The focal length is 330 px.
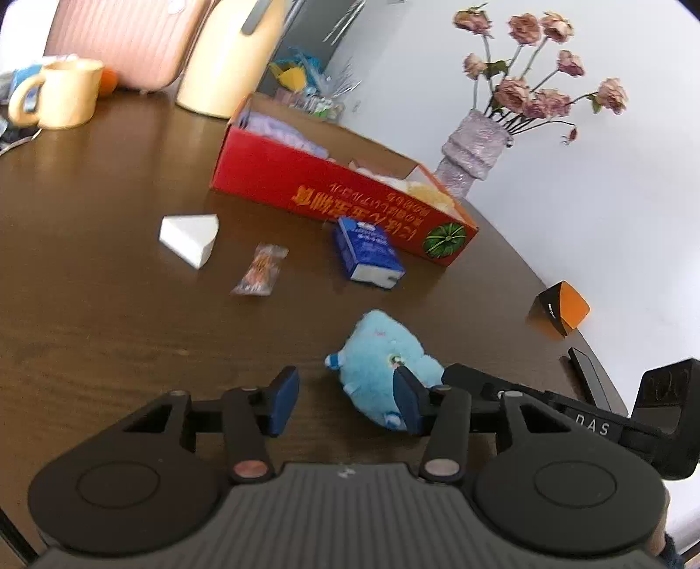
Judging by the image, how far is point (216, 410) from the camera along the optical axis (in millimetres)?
88

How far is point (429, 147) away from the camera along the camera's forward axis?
1.236 m

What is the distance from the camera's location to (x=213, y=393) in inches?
6.30

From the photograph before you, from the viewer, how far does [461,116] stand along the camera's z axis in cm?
109.2

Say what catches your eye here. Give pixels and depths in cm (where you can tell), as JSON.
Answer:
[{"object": "red cardboard box", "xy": [332, 197], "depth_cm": 33.6}, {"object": "yellow mug", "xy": [61, 94]}, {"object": "white wedge sponge", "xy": [190, 239], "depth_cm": 20.9}, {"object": "orange-black cube", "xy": [559, 309], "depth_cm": 55.7}, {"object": "yellow thermos", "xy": [232, 53], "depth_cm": 39.9}, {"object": "blue tissue pack", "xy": [367, 254], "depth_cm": 30.1}]

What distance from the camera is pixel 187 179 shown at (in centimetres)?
29.6

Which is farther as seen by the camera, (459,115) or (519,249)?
(459,115)

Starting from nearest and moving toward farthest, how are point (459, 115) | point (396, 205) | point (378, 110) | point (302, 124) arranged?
1. point (396, 205)
2. point (302, 124)
3. point (459, 115)
4. point (378, 110)

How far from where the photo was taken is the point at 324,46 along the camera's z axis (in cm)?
241.2

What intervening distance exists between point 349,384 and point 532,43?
28.23 inches

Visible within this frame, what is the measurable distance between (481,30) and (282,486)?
2.270ft

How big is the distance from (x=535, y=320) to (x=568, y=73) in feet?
1.700

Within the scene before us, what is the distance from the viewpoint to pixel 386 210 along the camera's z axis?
1.174 ft

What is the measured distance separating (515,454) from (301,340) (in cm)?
17.5

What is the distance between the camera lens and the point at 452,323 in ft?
1.106

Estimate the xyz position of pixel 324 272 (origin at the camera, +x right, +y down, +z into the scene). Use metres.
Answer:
(-0.020, -0.017, 0.291)

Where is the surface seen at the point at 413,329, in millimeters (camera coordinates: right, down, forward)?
(60, 34, 294)

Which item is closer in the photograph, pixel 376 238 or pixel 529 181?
pixel 376 238
